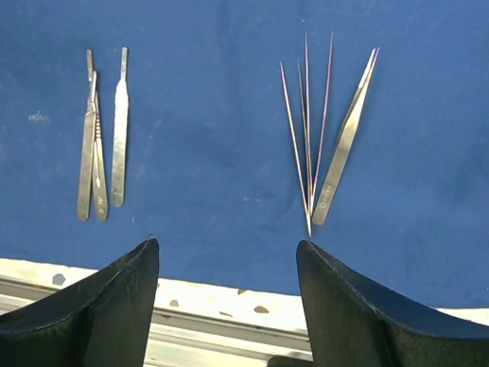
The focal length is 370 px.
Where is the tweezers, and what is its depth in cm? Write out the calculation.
Pixel: (350, 125)
Edges: (317, 224), (375, 49)
Size in pixels = √((375 - 317)² + (224 - 49)²) = 184 px
True size ≈ 13.3 cm
Depth = focal length · true size / size in pixels = 370 · 13.3 / 184 = 26.7 cm
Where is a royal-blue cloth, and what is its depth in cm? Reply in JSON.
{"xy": [427, 213], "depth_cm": 27.9}
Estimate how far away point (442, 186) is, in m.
0.273
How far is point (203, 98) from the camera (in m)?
0.277
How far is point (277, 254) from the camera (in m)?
0.306
